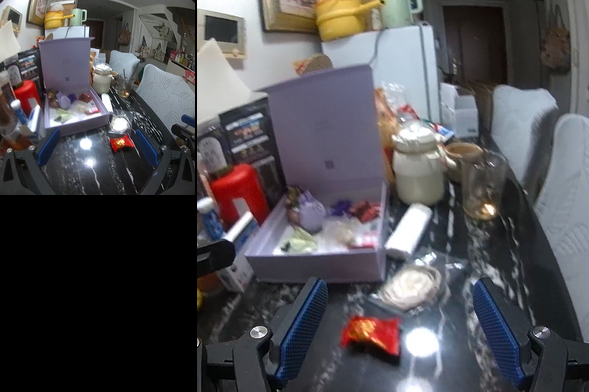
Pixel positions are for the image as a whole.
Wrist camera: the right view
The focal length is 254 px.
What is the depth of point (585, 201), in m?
0.350
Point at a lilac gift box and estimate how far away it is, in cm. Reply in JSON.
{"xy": [319, 260], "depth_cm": 34.4}
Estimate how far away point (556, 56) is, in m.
1.528
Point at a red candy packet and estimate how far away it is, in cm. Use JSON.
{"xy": [372, 332], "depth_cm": 25.5}
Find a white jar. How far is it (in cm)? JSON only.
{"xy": [418, 174], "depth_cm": 46.3}
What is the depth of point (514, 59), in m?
2.918
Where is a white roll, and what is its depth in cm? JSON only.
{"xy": [410, 230], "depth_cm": 42.5}
